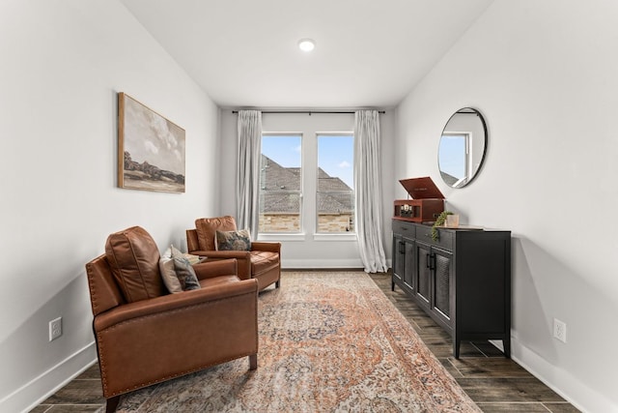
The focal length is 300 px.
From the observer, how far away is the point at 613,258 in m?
1.49

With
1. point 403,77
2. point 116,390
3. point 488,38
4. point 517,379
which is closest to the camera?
point 116,390

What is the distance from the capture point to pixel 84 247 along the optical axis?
6.77ft

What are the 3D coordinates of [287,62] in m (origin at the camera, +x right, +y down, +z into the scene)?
(-0.25, -1.66, 3.41)

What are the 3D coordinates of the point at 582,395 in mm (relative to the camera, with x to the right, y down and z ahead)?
(1519, 1045, 1638)

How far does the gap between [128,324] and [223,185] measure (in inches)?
146

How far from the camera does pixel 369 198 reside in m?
4.95

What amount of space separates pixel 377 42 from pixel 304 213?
9.51 ft

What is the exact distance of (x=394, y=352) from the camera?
87.7 inches

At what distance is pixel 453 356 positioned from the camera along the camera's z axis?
2.19 m

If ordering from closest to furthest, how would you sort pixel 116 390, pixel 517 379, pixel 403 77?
pixel 116 390 < pixel 517 379 < pixel 403 77

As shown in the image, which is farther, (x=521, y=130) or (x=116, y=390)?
(x=521, y=130)

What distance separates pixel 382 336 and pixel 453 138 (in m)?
2.04

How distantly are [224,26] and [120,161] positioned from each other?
154 centimetres

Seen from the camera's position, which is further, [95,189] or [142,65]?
[142,65]

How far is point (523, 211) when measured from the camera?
6.85 ft

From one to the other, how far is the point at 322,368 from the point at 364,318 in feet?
3.22

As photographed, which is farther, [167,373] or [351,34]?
[351,34]

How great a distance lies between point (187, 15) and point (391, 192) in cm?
383

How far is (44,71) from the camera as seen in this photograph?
174cm

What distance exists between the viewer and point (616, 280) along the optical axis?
1.47m

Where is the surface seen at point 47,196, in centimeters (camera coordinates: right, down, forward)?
(-157, -6, 177)

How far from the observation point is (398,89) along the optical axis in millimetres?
4242
